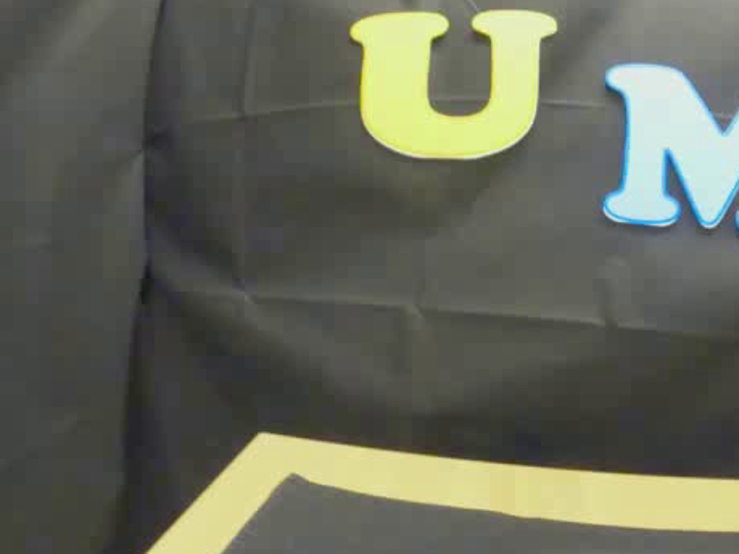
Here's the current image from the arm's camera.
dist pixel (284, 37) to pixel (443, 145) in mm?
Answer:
roughly 408 mm
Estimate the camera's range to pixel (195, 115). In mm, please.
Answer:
roughly 949 mm
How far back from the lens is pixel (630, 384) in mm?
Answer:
roughly 740 mm
